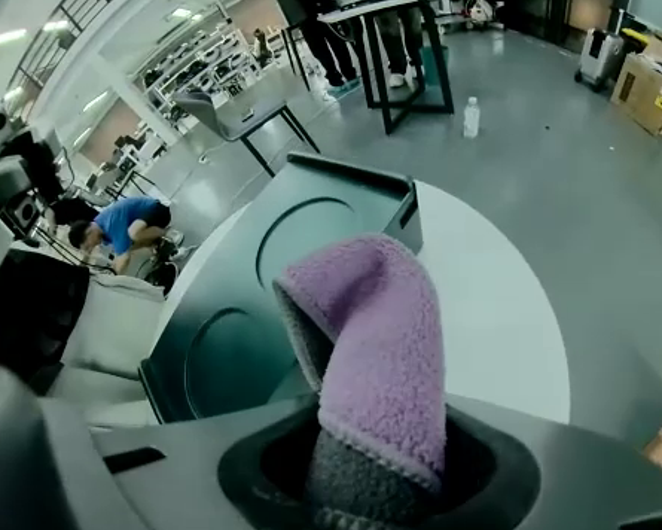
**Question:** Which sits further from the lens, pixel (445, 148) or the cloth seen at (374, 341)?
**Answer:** Probably pixel (445, 148).

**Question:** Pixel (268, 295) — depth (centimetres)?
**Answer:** Pixel (268, 295) sits about 15.6 cm away.

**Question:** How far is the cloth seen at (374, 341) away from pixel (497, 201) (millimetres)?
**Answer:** About 1111 mm, straight-line.

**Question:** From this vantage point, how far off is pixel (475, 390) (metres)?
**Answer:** Close to 0.135 m.

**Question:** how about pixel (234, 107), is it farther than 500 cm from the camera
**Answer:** no

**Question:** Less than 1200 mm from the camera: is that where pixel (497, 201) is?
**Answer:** yes

